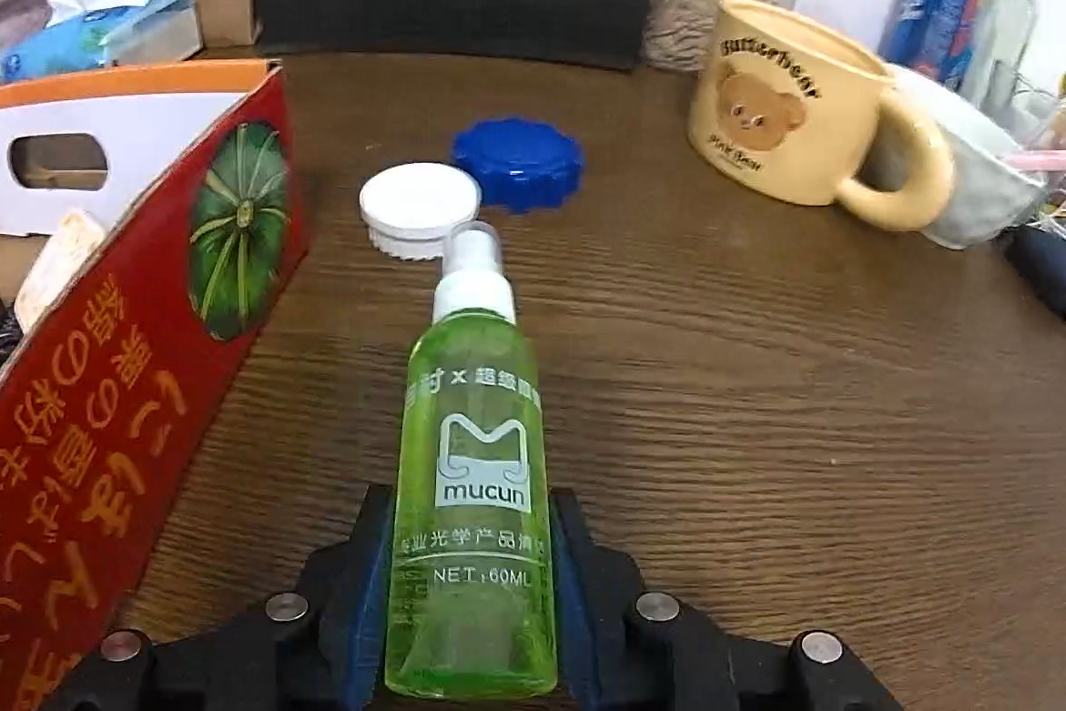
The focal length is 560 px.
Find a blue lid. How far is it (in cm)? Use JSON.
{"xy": [519, 160], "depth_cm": 20.2}
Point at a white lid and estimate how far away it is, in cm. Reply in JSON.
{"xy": [418, 207], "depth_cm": 18.1}
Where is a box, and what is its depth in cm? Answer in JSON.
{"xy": [53, 466], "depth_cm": 7.9}
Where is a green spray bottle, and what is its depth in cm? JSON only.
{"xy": [470, 429], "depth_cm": 10.6}
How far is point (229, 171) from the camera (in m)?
0.126
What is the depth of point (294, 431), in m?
0.143
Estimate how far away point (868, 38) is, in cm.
33.8
